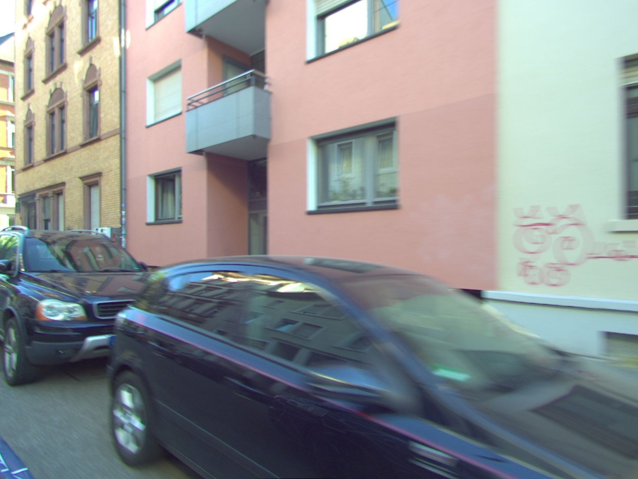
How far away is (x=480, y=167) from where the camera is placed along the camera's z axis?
5393mm

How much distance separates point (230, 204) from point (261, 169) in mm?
1304

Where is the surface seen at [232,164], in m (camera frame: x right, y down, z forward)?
(-2.17, -1.82, 9.87)

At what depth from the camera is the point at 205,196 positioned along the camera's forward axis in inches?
369

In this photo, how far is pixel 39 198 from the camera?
17.2m

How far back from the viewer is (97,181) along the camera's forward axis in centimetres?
1337

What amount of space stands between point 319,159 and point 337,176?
486mm

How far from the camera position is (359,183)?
7.42 metres

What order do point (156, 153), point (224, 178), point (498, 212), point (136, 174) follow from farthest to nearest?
point (136, 174) → point (156, 153) → point (224, 178) → point (498, 212)

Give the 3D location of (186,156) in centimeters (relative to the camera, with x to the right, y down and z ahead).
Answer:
(-333, -202, 986)

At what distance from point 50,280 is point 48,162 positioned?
1514 cm

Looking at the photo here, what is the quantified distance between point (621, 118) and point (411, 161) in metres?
2.46

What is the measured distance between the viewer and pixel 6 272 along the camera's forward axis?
470 cm

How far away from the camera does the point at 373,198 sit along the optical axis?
22.0 ft

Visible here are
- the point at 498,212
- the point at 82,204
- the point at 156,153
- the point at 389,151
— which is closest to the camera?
the point at 498,212

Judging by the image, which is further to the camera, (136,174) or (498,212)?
(136,174)

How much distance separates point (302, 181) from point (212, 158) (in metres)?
3.09

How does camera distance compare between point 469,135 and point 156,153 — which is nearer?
point 469,135

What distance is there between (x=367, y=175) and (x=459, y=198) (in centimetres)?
205

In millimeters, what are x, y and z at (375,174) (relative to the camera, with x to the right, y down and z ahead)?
(947, -1060, 6676)

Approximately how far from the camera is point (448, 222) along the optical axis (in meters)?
5.70

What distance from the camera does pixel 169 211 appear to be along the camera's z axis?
11.9 meters
